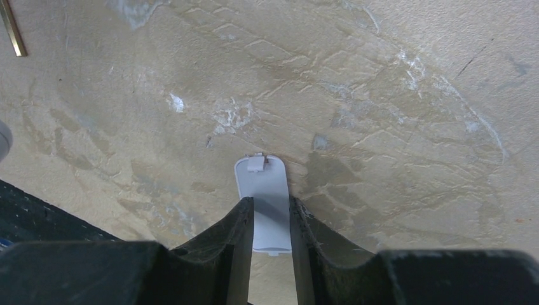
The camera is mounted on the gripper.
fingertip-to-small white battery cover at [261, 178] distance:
1.5 centimetres
